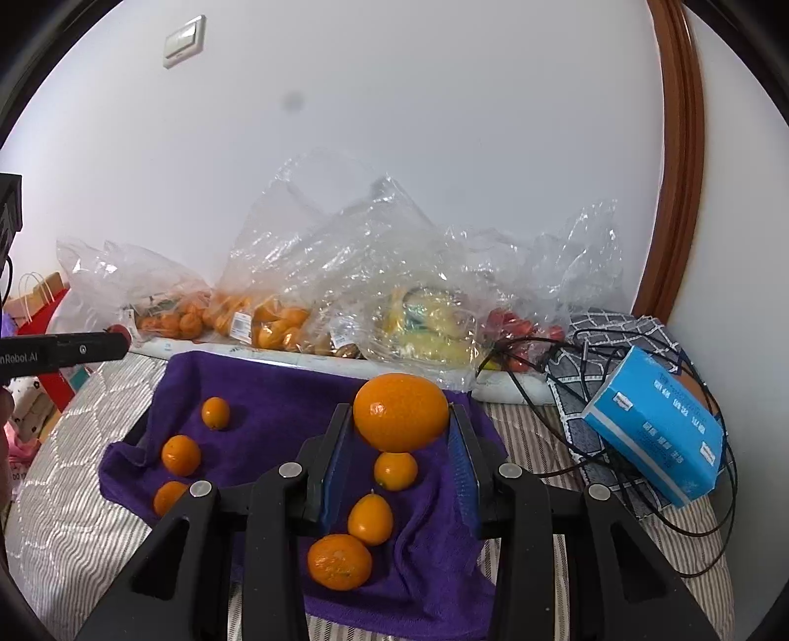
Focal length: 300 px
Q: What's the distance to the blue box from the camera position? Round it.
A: 19 centimetres
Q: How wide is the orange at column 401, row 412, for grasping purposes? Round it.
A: 4 centimetres
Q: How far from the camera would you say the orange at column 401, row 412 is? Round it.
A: 10 centimetres
